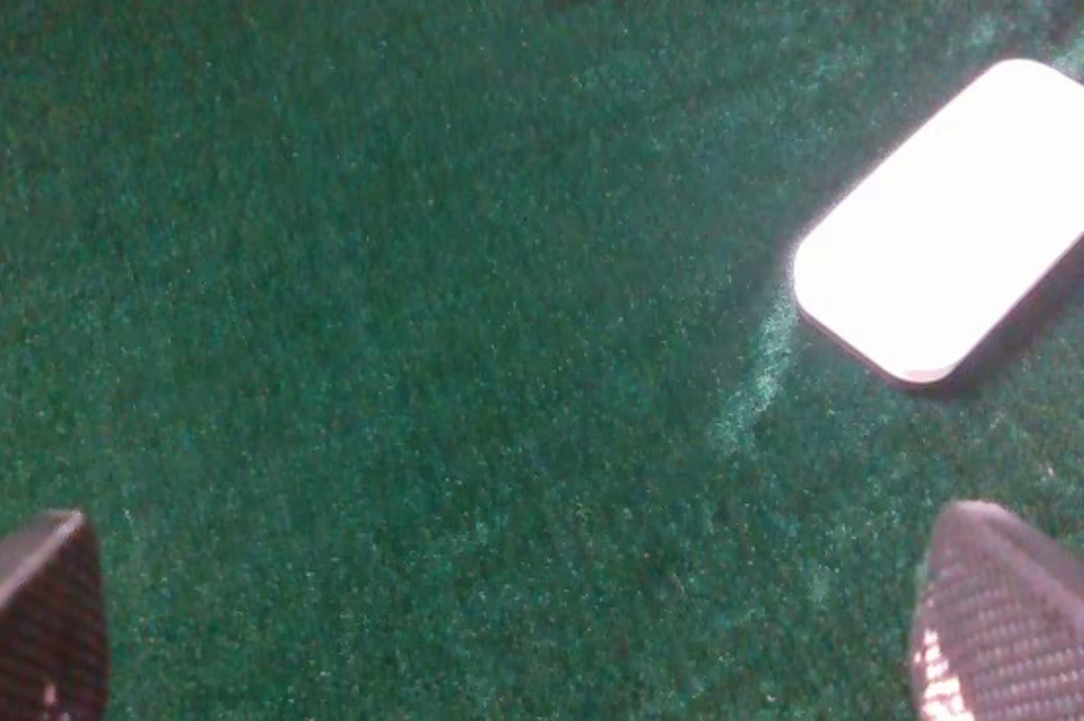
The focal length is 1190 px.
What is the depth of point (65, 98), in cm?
50.1
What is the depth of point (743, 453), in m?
0.39
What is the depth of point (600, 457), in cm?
39.0
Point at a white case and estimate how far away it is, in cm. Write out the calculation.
Position in the image: (943, 220)
Edge pixels: (896, 152), (1031, 287)
Size in pixels = √((1031 − 896)² + (287 − 152)²) = 191 px
Real size ≈ 6.3 cm
Depth = focal length × real size / size in pixels = 1190 × 6.3 / 191 = 39.3 cm
